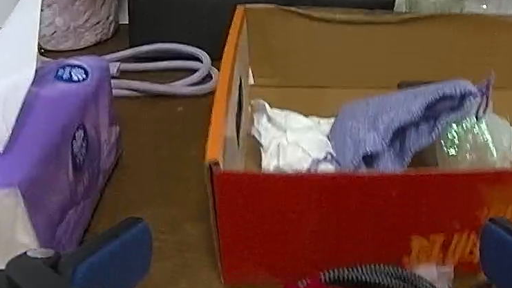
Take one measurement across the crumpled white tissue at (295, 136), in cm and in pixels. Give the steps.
Physical span ≈ 4.4 cm
Opposite edges: (253, 136), (328, 136)
Span in the image = 328 - 253 = 75 px
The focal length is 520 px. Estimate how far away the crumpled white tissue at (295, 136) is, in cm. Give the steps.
Distance = focal length * physical span / span in the image = 520 * 4.4 / 75 = 30.5 cm
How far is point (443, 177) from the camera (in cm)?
21.0
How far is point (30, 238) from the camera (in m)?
0.199
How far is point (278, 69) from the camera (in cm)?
42.7
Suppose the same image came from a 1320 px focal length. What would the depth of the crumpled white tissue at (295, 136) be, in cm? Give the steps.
Distance = focal length * physical span / span in the image = 1320 * 4.4 / 75 = 77.4 cm
